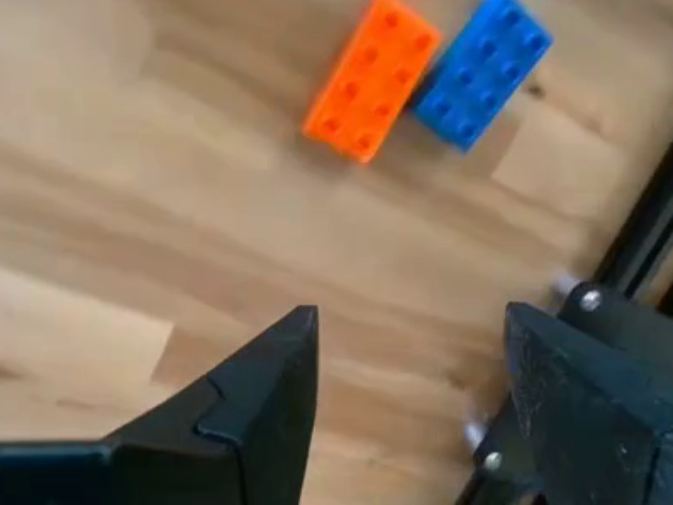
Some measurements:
Input: so is the orange block at (x=387, y=53) more than 30 centimetres from the fingertips in a straight line or what? Answer yes or no.
Output: no
Input: Which sideways move, left or right, lines the gripper up with the blue block at (x=485, y=63)?
Output: right
